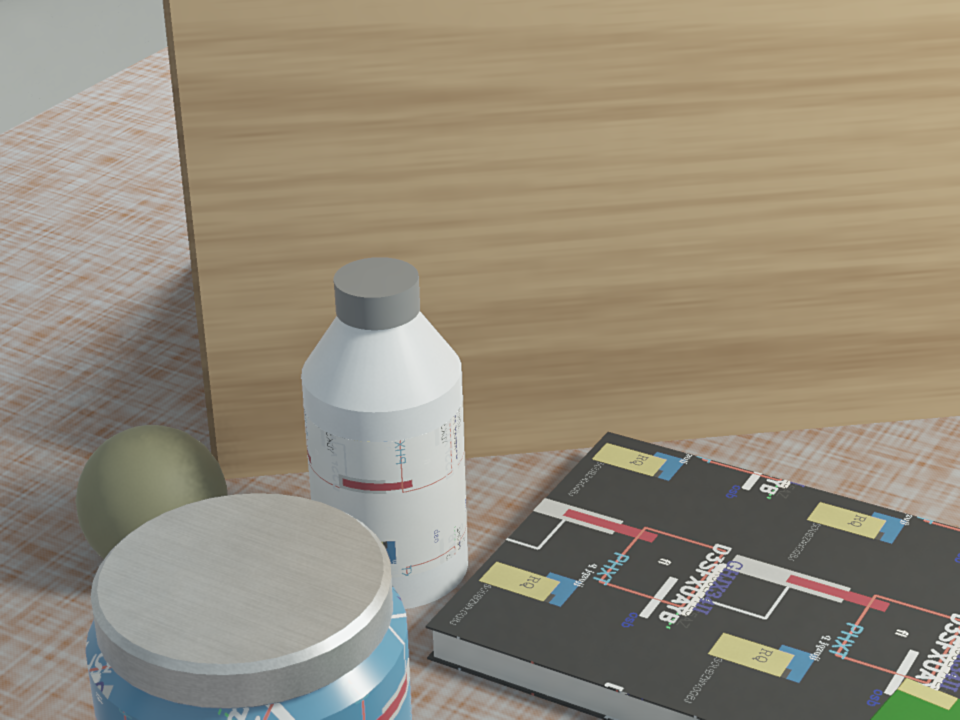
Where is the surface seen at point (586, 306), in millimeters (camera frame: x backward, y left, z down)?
(-826, -42, -21)

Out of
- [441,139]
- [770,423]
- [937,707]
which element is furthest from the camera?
[770,423]

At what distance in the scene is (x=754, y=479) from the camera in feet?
2.657

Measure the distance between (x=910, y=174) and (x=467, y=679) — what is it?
266 mm

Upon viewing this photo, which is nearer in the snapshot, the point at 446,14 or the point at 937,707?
the point at 937,707

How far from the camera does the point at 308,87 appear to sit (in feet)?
2.511

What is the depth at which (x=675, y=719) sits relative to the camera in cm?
69.7

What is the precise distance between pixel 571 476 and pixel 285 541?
0.247 m

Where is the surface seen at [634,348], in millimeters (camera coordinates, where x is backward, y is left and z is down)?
(-839, -62, -5)

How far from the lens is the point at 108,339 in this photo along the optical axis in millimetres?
948

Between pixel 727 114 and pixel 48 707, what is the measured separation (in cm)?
33.2

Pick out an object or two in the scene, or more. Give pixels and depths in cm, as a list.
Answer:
- jar (249, 617): 55.6 cm

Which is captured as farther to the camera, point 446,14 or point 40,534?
point 40,534

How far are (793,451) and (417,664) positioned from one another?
0.202m

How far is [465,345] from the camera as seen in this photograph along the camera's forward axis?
828 millimetres

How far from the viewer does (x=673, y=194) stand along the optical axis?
805 mm

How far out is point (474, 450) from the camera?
2.802 ft

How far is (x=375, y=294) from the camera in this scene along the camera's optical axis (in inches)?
28.31
